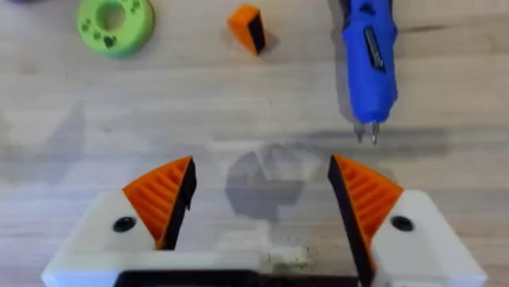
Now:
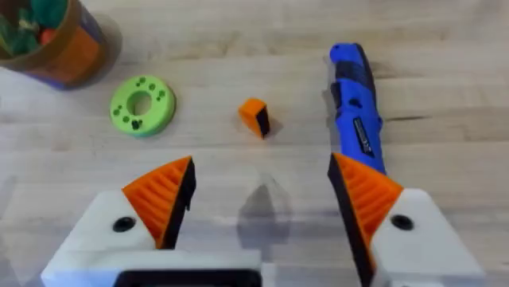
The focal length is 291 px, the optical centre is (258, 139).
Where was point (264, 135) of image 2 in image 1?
[259, 51]
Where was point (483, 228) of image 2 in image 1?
[495, 151]
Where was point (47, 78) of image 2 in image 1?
out of view
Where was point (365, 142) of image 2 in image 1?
[376, 55]
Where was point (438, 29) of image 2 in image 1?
out of view
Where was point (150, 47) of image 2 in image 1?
out of view
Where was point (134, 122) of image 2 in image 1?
[106, 39]
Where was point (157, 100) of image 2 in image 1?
[132, 12]
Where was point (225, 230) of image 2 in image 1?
[219, 157]
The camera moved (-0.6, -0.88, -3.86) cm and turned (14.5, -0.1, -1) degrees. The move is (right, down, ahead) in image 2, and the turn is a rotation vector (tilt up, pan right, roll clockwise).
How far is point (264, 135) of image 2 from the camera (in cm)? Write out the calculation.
Same point in image 1: (259, 51)
Lens distortion: small
Corrected for the turn = (259, 51) rotated by (-14.5, 0.1, 1) degrees = (260, 127)
Disparity in y = 127 − 135 = -8 px, too small to triangulate
Depth ≈ 39.1 cm
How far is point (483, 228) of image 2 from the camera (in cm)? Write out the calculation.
Same point in image 1: (495, 151)
Lens distortion: small
Corrected for the turn = (495, 151) rotated by (-14.5, 0.1, 1) degrees = (506, 232)
Disparity in x = 506 − 483 = 23 px
Pixels from centre = 506 − 258 = 248 px
Depth = (focal length × move right − pixels from centre × move ahead) ÷ disparity = (291 × (-0.6) − 248 × (-3.86)) ÷ 23 = (-174.6 − (-957.28)) ÷ 23 = 782.68 ÷ 23 = 34.0 cm
